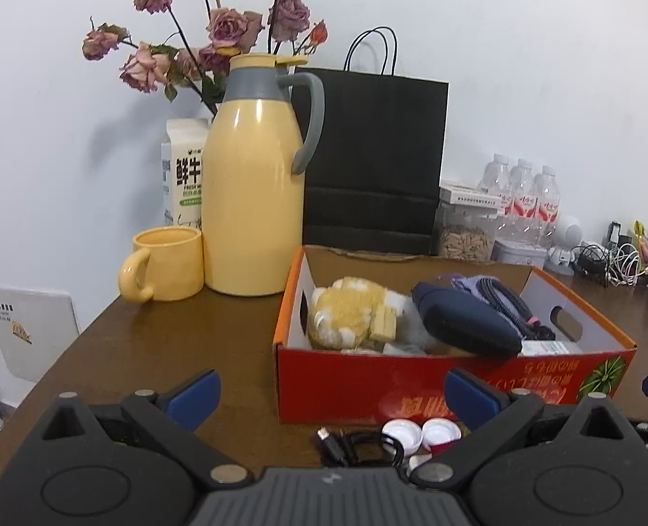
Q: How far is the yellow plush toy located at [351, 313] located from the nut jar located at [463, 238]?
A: About 360 millimeters
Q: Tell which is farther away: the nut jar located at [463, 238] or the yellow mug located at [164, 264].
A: The nut jar
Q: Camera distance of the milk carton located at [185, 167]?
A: About 477 millimeters
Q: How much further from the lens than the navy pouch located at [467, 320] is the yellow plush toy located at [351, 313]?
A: About 92 millimeters
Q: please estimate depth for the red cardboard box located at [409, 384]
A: About 225 millimeters
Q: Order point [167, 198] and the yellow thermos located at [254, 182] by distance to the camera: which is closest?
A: The yellow thermos located at [254, 182]
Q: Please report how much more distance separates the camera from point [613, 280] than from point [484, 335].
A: About 433 millimeters
